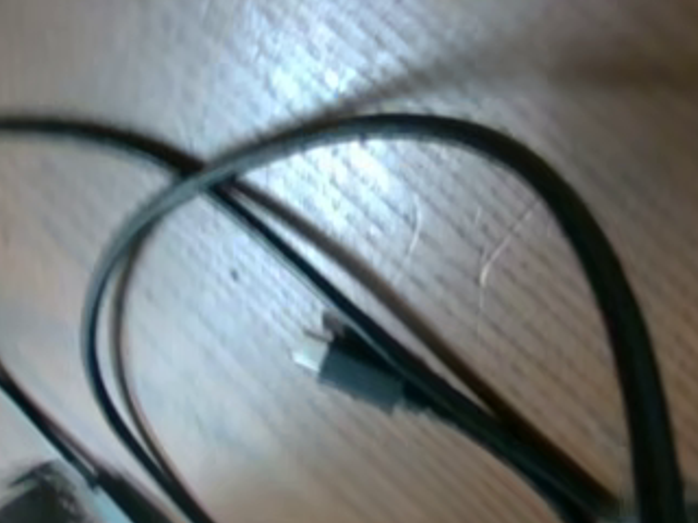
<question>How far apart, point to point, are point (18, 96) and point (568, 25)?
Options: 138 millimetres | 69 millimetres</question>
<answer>138 millimetres</answer>
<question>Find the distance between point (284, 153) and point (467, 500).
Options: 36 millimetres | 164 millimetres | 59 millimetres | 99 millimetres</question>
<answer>99 millimetres</answer>
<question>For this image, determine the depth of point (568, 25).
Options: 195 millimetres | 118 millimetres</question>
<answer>118 millimetres</answer>
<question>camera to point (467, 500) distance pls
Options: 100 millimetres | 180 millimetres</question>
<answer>180 millimetres</answer>
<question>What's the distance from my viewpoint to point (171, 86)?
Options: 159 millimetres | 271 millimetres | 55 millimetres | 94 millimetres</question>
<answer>159 millimetres</answer>
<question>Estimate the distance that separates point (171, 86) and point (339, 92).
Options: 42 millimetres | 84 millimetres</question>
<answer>42 millimetres</answer>
